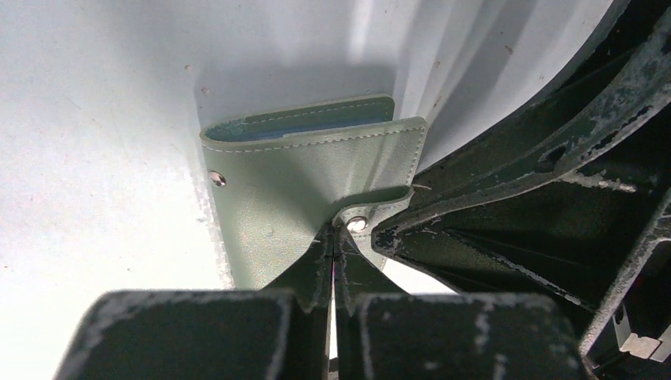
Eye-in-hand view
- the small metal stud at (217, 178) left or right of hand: left
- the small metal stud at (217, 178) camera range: 12 centimeters
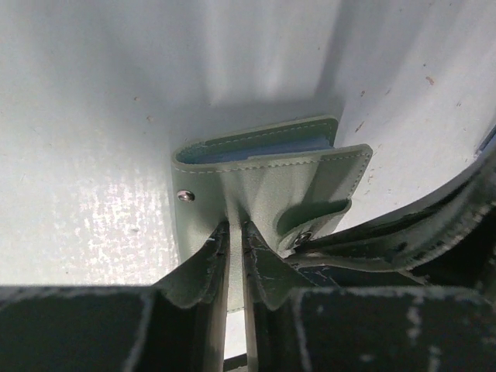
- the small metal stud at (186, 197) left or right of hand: left
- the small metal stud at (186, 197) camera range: 13 centimeters
